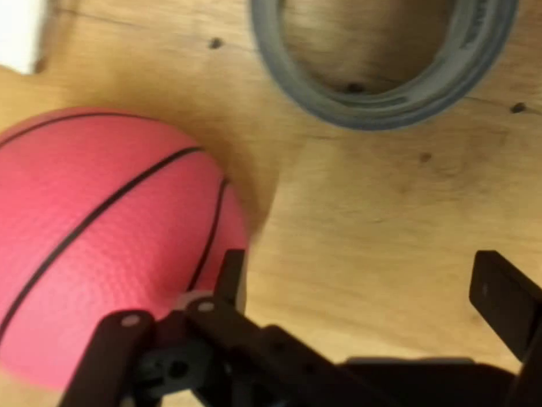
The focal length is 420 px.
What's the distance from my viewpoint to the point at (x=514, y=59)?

roughly 19.1 centimetres

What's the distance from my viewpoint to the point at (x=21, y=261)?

roughly 14.0 centimetres

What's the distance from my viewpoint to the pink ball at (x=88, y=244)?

roughly 14.2 centimetres

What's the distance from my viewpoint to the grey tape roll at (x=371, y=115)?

roughly 16.2 centimetres

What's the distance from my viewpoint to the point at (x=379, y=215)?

roughly 22.7 centimetres

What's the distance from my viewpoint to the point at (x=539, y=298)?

roughly 12.3 centimetres

